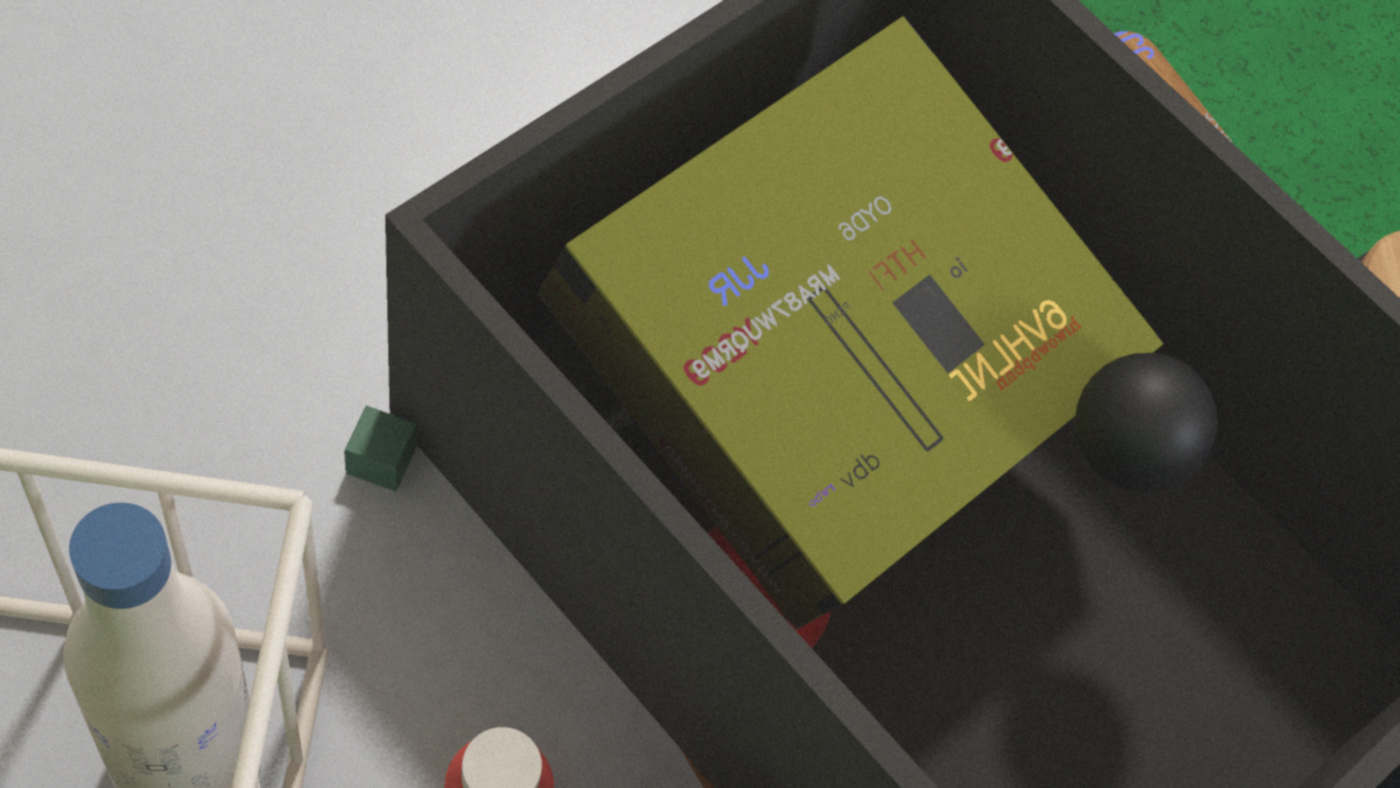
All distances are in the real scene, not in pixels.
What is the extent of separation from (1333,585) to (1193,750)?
11.2 cm

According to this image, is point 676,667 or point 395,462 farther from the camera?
point 395,462

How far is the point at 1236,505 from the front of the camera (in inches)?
38.52

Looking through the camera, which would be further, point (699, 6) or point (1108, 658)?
point (699, 6)

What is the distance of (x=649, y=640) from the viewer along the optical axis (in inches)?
33.21

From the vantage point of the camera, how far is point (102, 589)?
0.656 m

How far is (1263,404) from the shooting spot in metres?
0.933

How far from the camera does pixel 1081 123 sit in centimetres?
92.1

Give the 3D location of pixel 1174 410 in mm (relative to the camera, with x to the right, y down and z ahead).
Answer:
(184, 6, 810)

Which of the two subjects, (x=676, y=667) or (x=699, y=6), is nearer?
(x=676, y=667)

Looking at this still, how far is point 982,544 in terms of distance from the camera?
0.953 m

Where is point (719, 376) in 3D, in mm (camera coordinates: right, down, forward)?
(8, -7, 816)

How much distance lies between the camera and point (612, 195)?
35.98 inches

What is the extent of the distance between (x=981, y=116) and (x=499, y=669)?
31.4 cm

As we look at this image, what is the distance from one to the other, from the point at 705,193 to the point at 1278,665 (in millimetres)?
347

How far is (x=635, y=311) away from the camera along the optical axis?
2.670 feet

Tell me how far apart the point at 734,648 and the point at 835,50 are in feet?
1.069
